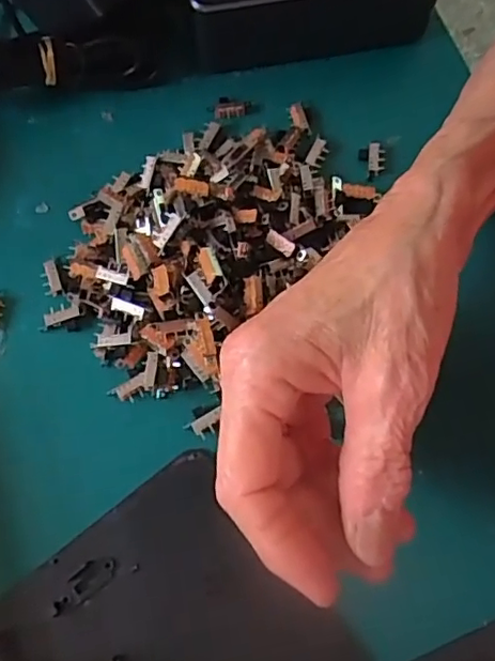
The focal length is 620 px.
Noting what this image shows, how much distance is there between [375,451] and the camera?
7.65 inches

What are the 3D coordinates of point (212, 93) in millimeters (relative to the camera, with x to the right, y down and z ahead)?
(-19, -127, 323)

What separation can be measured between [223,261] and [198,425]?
7.2 cm

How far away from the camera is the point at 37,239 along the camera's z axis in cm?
30.0

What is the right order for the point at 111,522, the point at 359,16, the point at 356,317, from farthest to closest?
the point at 359,16 > the point at 111,522 > the point at 356,317

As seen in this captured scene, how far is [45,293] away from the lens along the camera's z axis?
0.29 meters

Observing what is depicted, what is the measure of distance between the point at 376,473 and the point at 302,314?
53 mm

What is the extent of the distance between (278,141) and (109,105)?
3.65 inches

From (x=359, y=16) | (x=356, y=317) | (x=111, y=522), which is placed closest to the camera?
(x=356, y=317)

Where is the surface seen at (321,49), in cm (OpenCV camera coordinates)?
(4.0, -15.1, 32.3)

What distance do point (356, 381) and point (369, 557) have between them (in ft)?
0.18

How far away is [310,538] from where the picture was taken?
0.650 feet

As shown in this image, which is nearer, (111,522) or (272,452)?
(272,452)

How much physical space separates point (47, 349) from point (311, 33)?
205 millimetres

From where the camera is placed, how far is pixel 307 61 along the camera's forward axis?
329 millimetres

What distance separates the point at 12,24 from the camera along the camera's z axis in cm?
28.7

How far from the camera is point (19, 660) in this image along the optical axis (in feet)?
0.80

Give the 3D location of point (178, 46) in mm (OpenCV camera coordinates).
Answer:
(-36, -145, 306)

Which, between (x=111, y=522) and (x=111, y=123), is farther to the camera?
(x=111, y=123)

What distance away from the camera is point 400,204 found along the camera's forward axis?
0.21 m

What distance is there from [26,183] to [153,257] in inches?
3.61

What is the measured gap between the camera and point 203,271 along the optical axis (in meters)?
0.26
